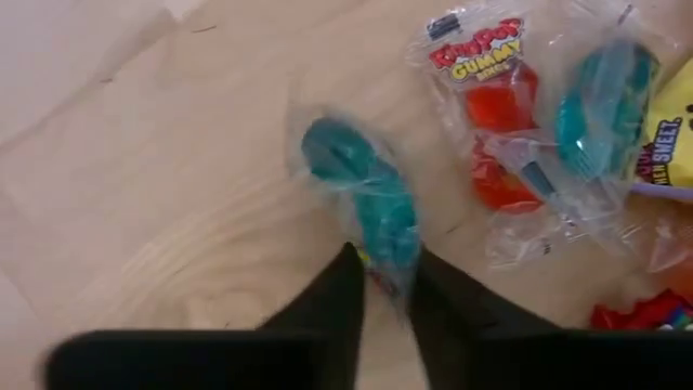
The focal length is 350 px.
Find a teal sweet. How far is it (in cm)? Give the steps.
Pixel: (602, 107)
Opposite edges: (584, 177), (621, 40)
Size in pixels = sqrt((621 - 584)^2 + (177 - 40)^2) = 142 px
True size: about 3.5 cm
Depth = focal length * true size / size in pixels = 350 * 3.5 / 142 = 8.6 cm
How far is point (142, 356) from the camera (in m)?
0.036
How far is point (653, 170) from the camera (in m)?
0.089
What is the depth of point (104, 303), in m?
0.101
